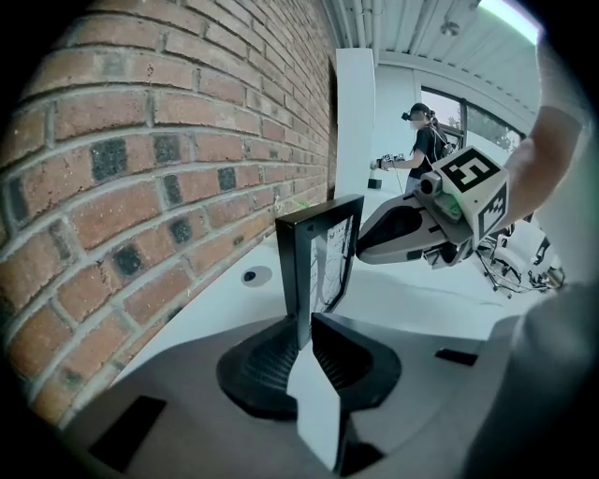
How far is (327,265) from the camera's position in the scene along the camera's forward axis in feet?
0.419

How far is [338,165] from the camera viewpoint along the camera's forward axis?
0.952 metres

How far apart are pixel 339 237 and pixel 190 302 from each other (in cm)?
25.1

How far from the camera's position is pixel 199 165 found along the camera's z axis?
0.577 ft

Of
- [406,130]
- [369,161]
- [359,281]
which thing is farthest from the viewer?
[406,130]

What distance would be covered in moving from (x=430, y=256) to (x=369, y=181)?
152.0 centimetres

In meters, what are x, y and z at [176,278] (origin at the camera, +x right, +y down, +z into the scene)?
(-0.188, 0.056, 0.168)

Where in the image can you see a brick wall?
[140,168]

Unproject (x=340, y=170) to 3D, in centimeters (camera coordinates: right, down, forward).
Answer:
(28.7, -52.5, 96.7)

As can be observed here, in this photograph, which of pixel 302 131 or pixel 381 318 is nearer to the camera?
pixel 381 318

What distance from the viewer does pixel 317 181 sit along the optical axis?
0.793 m

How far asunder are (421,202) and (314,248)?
155 mm

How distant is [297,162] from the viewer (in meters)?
0.499

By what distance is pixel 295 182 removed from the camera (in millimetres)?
515

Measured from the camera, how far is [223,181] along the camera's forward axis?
8.91 inches

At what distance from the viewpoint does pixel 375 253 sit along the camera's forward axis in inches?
6.06

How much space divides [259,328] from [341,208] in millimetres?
112

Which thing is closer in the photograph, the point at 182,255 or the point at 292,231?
the point at 292,231
